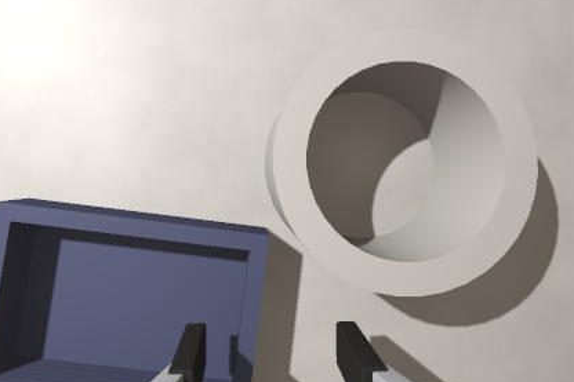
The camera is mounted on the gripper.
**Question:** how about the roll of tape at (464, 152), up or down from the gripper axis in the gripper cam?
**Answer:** up

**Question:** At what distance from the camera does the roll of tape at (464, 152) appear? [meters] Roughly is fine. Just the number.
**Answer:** 0.15

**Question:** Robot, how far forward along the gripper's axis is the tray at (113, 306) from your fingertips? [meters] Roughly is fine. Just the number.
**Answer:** 0.02

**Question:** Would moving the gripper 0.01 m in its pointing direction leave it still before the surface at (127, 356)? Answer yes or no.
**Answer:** Yes.

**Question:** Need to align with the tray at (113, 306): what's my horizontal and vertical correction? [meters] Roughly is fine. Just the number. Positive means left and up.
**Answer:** 0.08, 0.01

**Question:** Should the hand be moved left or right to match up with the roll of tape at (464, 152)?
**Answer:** right

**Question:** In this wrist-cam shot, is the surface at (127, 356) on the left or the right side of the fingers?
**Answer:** left

